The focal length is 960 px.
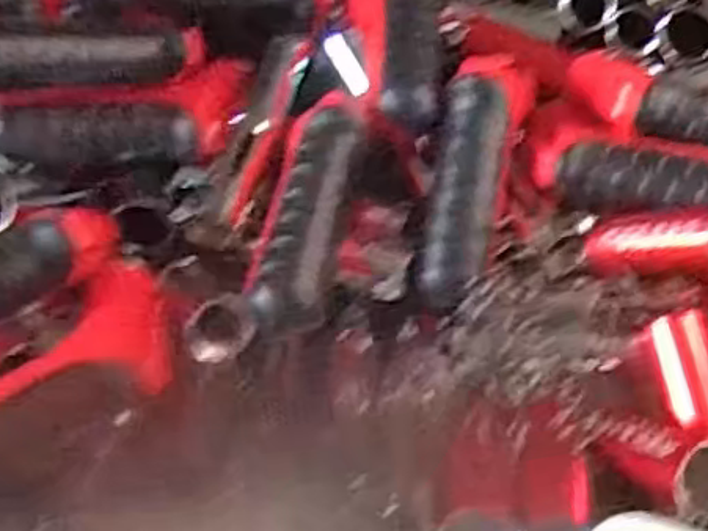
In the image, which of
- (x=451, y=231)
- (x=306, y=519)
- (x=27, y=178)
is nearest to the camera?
(x=306, y=519)

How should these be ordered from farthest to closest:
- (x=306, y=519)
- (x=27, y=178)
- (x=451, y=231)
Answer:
1. (x=27, y=178)
2. (x=451, y=231)
3. (x=306, y=519)

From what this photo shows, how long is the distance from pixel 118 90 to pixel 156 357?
14.7 cm

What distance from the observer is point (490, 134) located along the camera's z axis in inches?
17.61

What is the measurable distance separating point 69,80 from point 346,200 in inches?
5.68

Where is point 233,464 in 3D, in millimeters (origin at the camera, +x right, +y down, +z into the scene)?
(-52, 86, 419)

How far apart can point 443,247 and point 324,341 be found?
0.234 feet

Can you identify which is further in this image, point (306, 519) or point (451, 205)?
point (451, 205)

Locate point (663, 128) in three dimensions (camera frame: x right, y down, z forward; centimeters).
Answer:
(14.5, -6.4, 44.4)

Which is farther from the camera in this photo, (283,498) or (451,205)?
(451,205)

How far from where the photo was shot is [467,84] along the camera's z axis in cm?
44.4

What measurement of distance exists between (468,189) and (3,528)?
0.809 feet

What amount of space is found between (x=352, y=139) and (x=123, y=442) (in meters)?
0.167

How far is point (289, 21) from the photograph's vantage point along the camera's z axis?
525mm

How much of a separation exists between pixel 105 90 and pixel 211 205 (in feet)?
0.264

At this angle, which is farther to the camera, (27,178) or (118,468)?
(27,178)

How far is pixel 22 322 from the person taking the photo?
451 mm

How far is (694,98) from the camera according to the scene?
17.53 inches

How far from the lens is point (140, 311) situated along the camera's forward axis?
1.393ft

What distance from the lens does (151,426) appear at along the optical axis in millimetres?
423

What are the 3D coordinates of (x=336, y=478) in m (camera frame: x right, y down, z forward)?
(-0.007, 0.090, 0.408)

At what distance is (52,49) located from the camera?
0.457m

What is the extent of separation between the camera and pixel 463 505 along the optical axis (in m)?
0.393
